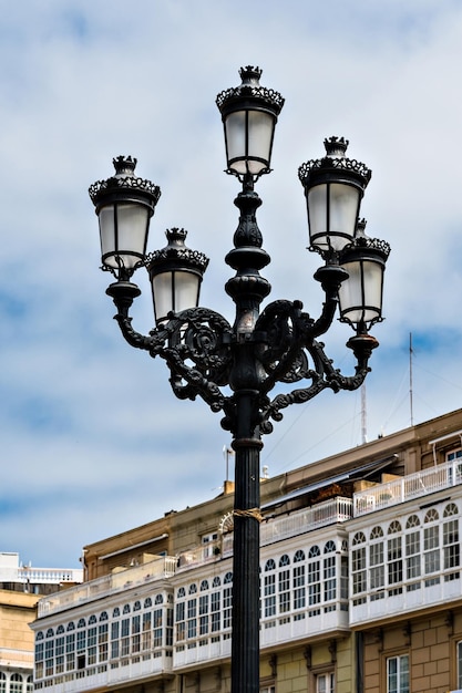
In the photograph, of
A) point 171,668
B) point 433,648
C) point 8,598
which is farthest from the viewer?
point 8,598

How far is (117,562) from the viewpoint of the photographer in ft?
185

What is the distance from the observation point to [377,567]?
41156mm

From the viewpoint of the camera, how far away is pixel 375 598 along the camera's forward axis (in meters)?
41.0

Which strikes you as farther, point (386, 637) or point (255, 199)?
point (386, 637)

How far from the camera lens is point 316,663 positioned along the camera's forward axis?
42.3m

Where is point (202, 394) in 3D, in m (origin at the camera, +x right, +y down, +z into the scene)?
(-0.22, 0.37, 12.16)

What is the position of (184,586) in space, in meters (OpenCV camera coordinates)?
(-1.42, 7.34, 48.59)

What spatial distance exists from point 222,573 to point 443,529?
32.0ft

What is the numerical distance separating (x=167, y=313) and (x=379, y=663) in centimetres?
2915

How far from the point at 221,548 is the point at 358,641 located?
25.8ft

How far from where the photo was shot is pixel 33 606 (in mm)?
67250

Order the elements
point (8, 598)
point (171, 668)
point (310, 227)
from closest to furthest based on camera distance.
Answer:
point (310, 227)
point (171, 668)
point (8, 598)

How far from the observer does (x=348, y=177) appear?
12.1 m

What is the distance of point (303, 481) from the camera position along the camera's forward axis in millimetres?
47969

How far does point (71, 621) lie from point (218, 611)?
8848 millimetres

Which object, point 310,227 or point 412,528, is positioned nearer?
point 310,227

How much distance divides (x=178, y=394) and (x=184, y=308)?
762 millimetres

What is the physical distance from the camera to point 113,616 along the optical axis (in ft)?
169

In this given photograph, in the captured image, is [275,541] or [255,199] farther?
[275,541]

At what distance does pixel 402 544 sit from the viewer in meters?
40.3

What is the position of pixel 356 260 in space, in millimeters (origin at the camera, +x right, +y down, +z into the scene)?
(1049, -719, 13312)

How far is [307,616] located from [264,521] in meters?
4.52
